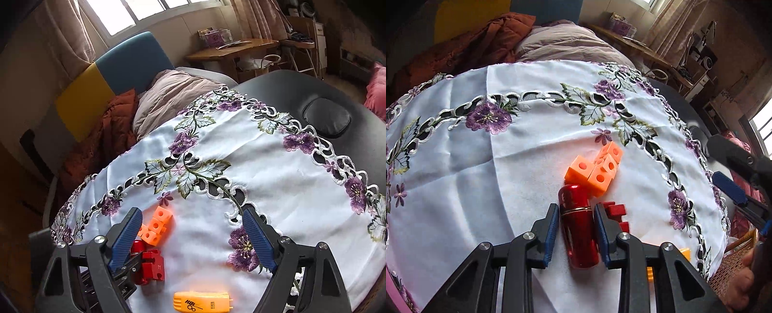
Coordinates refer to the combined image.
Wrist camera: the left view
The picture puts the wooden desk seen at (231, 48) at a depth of 636 mm.
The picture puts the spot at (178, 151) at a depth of 296 mm.
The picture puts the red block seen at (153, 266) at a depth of 155 mm.
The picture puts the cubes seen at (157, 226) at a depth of 203 mm.
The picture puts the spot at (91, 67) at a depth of 562 mm.
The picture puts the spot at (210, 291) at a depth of 134 mm.
